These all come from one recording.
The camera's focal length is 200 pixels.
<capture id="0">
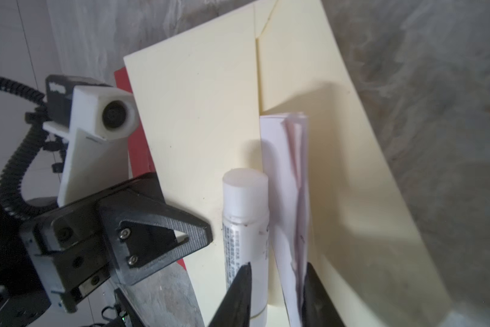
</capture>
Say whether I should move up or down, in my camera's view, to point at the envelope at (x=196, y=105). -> Head up to aim at the envelope at (x=196, y=105).
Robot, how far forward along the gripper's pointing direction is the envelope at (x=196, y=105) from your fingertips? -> Close to 64mm.
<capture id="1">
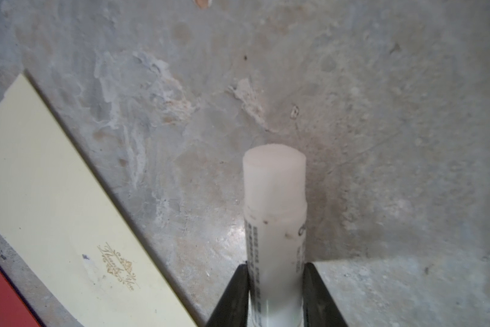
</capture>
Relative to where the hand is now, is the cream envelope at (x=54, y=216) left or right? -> Looks like left.
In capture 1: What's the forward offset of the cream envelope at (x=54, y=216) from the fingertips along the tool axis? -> Roughly 45mm.
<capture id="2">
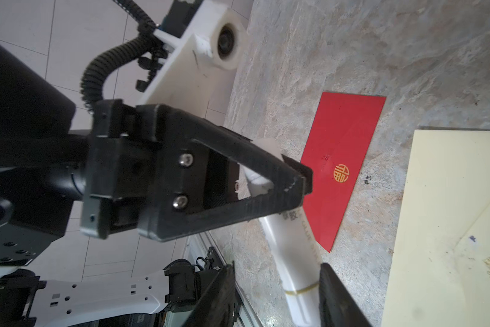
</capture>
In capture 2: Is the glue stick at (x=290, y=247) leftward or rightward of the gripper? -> Right, that's it.
